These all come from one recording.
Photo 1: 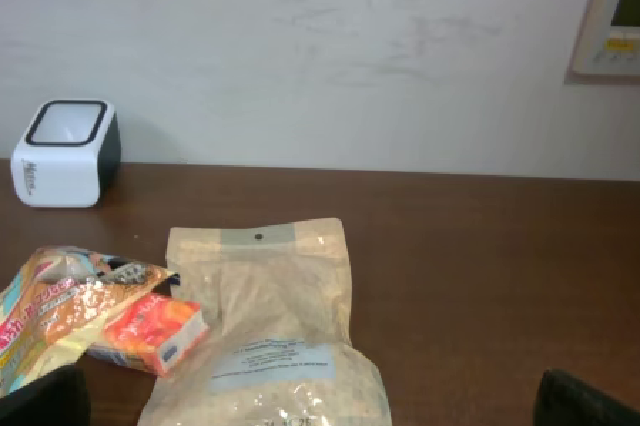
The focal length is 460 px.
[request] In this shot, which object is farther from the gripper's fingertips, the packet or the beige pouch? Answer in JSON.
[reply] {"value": "packet"}
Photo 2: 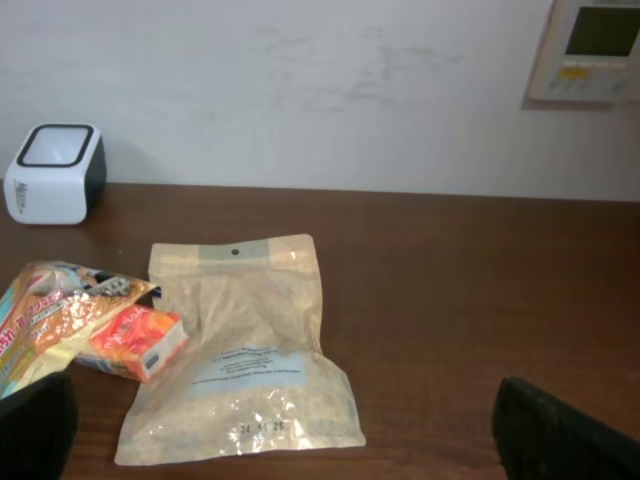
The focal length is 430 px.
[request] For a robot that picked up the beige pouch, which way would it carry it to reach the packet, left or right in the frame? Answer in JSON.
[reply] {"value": "left"}
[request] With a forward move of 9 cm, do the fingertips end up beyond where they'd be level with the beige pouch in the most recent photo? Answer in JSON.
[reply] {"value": false}
